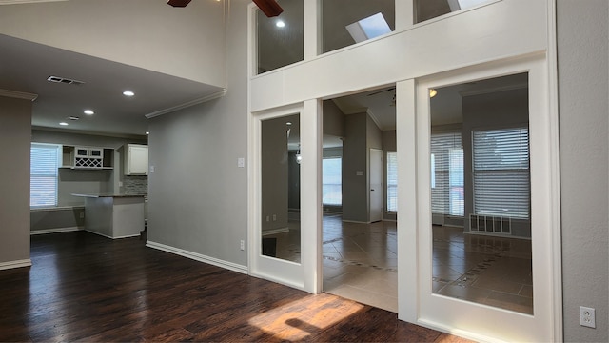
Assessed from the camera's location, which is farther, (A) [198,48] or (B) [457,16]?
(A) [198,48]

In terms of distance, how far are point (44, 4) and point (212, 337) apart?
127 inches

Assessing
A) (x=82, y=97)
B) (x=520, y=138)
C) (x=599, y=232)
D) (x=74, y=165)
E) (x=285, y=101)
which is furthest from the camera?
(x=74, y=165)

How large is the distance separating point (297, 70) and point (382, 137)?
5994 millimetres

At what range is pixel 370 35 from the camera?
10.0ft

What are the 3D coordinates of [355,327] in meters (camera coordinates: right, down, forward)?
(0.41, 1.26, 2.64)

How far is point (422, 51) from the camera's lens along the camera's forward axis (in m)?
2.68

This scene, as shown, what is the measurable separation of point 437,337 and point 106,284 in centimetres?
356

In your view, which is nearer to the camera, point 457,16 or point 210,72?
point 457,16

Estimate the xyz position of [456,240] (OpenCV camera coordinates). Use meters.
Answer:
(1.39, 0.63, 3.00)

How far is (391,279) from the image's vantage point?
151 inches

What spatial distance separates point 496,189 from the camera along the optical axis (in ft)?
8.71

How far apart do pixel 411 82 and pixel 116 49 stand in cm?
295

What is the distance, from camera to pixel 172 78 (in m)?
3.95

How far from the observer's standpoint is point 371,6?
311cm

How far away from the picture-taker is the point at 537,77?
2232mm

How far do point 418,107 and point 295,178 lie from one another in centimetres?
157

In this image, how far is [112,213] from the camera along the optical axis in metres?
6.80

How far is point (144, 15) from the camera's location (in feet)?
11.7

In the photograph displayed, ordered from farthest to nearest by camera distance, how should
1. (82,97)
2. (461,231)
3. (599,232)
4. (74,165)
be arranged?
(74,165) → (82,97) → (461,231) → (599,232)

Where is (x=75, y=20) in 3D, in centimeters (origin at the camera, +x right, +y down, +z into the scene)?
(-217, -143, 309)

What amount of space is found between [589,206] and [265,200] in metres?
3.05

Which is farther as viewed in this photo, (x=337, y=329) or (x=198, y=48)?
(x=198, y=48)
